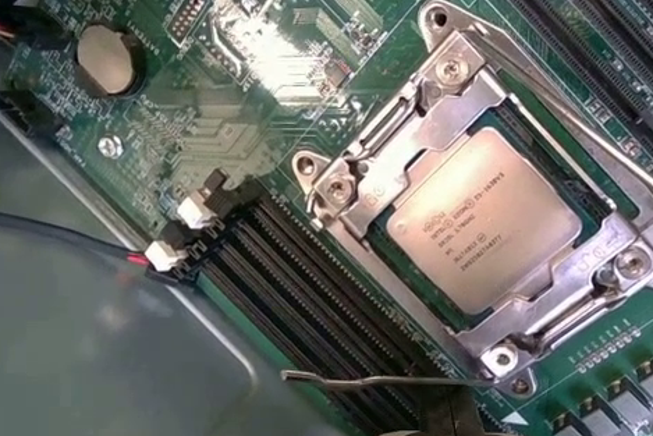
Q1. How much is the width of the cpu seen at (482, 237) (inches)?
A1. 1.7 inches

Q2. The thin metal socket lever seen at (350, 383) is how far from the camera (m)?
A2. 0.186 meters

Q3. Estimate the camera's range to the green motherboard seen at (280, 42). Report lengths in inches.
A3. 6.2 inches

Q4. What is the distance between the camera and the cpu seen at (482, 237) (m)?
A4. 0.152 meters

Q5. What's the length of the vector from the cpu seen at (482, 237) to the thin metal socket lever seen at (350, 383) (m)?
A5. 0.071 meters

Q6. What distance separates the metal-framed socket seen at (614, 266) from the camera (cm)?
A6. 14.8 centimeters

